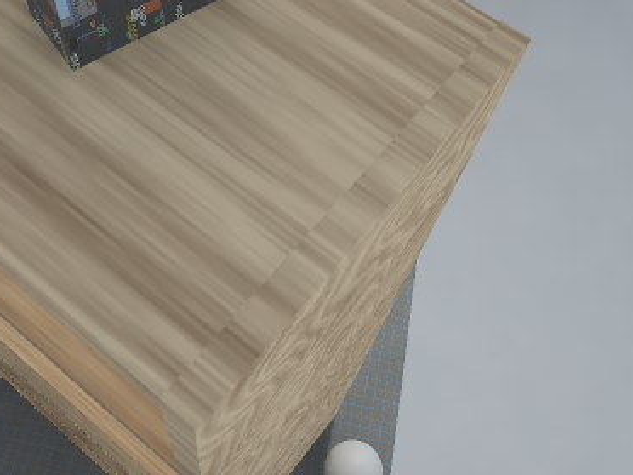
<question>I'd like the distance from the camera to the surface at x=339, y=288.</question>
<answer>Roughly 0.334m.</answer>
<question>Of the surface at x=434, y=268 and the ball seen at x=353, y=470, which has the smaller depth?</question>
<answer>The ball seen at x=353, y=470.</answer>
<question>Work out how far the surface at x=247, y=191 is from the camera's viewpoint.</question>
<answer>Roughly 0.303m.</answer>
<question>depth of the surface at x=164, y=48</question>
<answer>Roughly 0.330m.</answer>
<question>Compute the depth of the surface at x=353, y=431 in camera coordinates.</question>
<answer>Roughly 0.957m.</answer>
